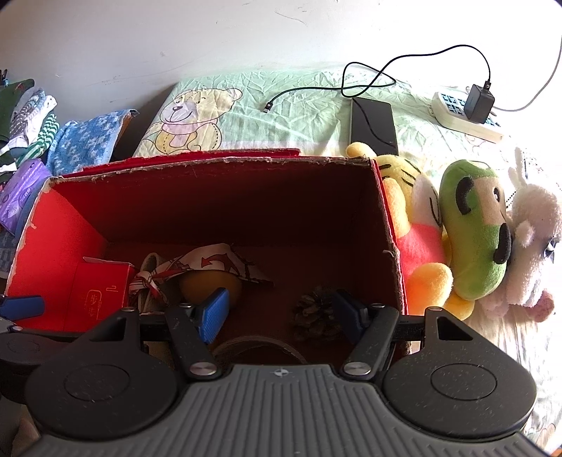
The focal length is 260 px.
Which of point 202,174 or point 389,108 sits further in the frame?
point 389,108

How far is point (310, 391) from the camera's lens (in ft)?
0.16

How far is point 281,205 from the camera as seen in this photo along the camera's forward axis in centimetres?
21.6

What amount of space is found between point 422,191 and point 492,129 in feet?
1.20

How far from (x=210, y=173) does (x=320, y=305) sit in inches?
5.33

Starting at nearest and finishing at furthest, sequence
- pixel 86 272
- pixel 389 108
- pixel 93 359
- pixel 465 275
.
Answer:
pixel 93 359 → pixel 465 275 → pixel 86 272 → pixel 389 108

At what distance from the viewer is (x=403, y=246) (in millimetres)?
188

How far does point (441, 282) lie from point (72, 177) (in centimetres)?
30.1

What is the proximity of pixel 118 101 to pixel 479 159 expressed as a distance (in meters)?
0.84

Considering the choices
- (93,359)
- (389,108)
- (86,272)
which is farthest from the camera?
(389,108)

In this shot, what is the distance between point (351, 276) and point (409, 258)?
0.08m

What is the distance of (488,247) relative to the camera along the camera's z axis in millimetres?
165

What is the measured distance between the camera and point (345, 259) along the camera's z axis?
0.872 feet

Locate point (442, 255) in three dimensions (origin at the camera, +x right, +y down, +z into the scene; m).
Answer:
(0.140, 0.024, 0.199)

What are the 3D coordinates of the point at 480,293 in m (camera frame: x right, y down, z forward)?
(0.170, 0.056, 0.173)

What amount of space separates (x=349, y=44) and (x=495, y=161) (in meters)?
0.38

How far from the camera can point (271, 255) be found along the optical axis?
10.87 inches

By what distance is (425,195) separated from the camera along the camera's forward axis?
0.21 m

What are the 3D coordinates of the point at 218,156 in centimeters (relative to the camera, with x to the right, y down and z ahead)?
(-4.5, -5.1, 17.7)

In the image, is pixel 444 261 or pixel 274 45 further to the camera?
pixel 274 45

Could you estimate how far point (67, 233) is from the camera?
0.680 feet

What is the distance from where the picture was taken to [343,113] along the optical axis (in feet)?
1.35
